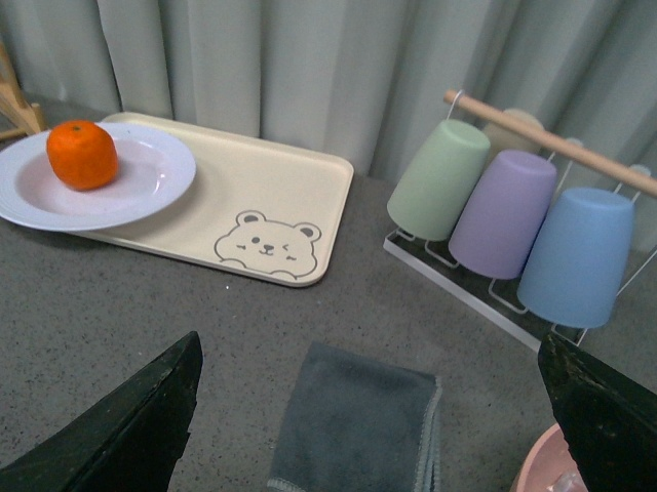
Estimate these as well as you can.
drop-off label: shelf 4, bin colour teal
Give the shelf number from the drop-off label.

Shelf 4

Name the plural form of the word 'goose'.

Geese

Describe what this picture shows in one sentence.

A gripper's dark fingers are over a table with a folded dark grey cloth, an orange fruit on a white plate, a cream tray with a bear drawing, a rack of pastel cups and part of a pink container.

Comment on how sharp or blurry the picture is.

Mostly sharp and clear

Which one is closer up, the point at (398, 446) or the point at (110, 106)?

The point at (398, 446)

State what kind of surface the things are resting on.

They are on a dark grey, speckled surface.

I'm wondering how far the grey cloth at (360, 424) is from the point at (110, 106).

640 millimetres

